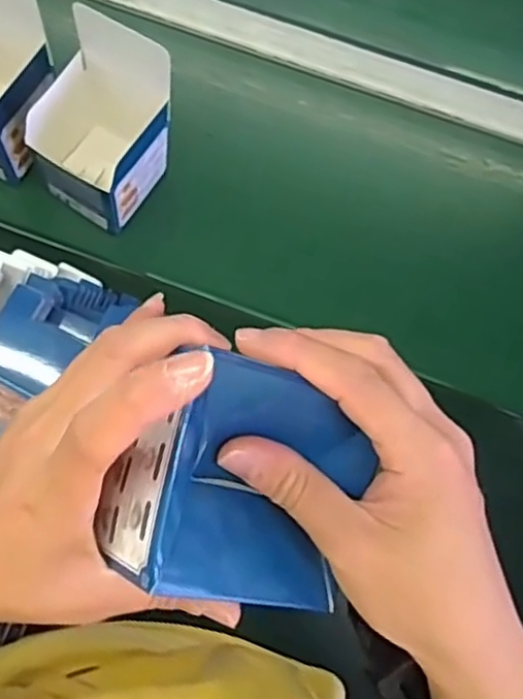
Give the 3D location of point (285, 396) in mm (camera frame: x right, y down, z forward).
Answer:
(8, 16, 263)

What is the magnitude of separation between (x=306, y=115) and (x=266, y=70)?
5.7 centimetres

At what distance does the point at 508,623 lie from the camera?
273 mm

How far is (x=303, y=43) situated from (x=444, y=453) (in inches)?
20.76

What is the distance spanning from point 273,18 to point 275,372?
0.54m

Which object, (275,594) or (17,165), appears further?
(17,165)

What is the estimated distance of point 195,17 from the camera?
2.164 ft

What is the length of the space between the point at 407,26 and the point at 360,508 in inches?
23.11

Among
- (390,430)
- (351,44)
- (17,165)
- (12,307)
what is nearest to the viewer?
(390,430)

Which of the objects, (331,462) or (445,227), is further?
(445,227)

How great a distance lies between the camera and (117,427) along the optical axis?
8.08 inches

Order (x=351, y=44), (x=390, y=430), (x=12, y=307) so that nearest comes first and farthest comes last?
(x=390, y=430)
(x=12, y=307)
(x=351, y=44)

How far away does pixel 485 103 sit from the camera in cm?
67.4

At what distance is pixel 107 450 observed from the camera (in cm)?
20.8

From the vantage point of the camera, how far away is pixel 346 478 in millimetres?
272

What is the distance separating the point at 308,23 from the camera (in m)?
0.69

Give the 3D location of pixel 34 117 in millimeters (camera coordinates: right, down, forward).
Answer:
(-173, -177, 519)

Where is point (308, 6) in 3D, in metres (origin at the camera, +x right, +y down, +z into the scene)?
(0.047, -0.336, 0.684)

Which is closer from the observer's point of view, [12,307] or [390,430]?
[390,430]

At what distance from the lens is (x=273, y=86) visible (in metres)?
0.67

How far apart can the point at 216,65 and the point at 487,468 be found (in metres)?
0.43

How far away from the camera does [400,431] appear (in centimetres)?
25.2

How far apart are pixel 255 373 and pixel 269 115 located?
1.542 feet
